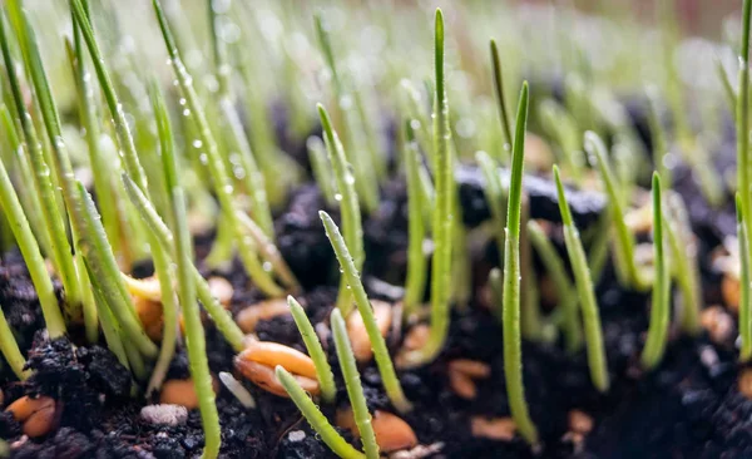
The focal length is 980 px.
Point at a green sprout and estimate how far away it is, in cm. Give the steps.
Pixel: (514, 282)
Opposite edges: (524, 82), (524, 438)
Span in the image = 438 - 82 = 356 px
Real span ~ 2.9 cm
Depth = focal length * real span / span in the image = 980 * 2.9 / 356 = 8.0 cm
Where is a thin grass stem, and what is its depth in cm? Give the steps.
Pixel: (584, 294)
Opposite edges: (554, 166), (604, 391)
Span in the image = sqrt((604 - 554)**2 + (391 - 166)**2) = 230 px
Real span ~ 2.0 cm
Depth = focal length * real span / span in the image = 980 * 2.0 / 230 = 8.5 cm
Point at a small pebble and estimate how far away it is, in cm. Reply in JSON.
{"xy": [164, 414], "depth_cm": 7.9}
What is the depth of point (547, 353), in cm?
9.8
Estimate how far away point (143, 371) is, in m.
0.08
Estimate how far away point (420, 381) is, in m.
0.09
